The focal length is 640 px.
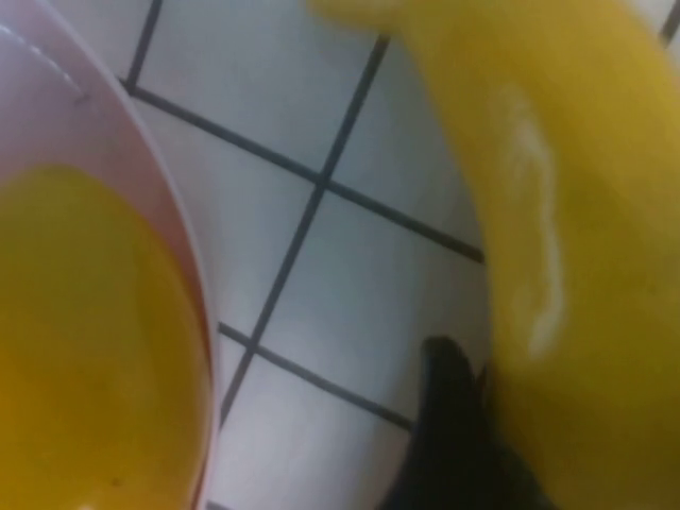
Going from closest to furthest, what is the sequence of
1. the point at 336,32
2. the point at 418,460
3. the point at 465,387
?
the point at 418,460 < the point at 465,387 < the point at 336,32

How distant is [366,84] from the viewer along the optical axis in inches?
6.20

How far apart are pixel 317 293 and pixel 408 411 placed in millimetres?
38

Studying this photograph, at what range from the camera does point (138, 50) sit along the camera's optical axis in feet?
0.552

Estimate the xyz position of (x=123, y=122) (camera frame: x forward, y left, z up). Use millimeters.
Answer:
(156, 51, 35)

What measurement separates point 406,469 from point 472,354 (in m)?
0.090

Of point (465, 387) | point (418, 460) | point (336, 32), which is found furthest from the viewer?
point (336, 32)

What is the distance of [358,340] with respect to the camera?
0.163 meters

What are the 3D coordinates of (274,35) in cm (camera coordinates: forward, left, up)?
(16.1, 1.6, 5.8)

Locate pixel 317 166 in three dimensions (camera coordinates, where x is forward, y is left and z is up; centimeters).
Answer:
(16.2, 0.5, 2.6)

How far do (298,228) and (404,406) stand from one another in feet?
0.172

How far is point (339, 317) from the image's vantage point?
163 mm

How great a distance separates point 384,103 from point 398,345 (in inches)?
2.35

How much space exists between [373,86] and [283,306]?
5.9cm

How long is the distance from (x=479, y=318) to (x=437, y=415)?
7.4 cm

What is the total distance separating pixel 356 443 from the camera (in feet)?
0.544

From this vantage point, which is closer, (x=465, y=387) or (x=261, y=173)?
(x=465, y=387)

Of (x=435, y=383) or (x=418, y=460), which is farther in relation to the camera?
(x=435, y=383)

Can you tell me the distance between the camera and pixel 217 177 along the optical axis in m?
0.167

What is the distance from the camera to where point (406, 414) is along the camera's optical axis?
16.3 cm

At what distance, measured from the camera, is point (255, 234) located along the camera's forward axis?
0.166m

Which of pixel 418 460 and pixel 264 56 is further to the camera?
pixel 264 56

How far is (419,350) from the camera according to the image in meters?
0.160
